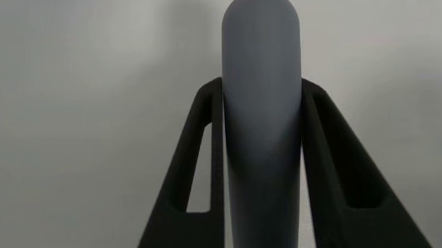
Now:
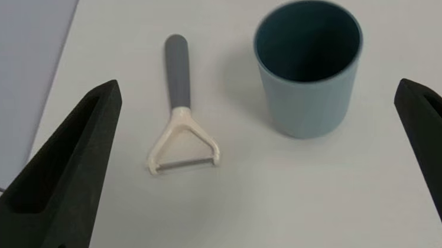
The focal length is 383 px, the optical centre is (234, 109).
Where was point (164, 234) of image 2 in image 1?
out of view
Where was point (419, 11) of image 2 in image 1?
out of view
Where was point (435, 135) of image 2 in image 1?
on the gripper
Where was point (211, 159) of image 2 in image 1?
out of view
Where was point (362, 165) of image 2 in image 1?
out of view
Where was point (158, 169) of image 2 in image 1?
out of view
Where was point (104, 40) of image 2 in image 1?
[45, 16]
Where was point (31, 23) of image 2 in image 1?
out of view
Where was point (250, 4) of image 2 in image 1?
out of view
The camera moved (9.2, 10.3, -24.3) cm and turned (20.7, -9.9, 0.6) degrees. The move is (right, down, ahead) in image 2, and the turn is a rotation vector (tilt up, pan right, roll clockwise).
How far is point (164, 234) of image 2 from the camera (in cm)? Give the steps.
In image 1: out of view, so can't triangulate
Estimated depth ≈ 31.9 cm
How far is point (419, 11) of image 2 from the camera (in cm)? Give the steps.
In image 1: out of view, so can't triangulate
Estimated depth ≈ 37.4 cm
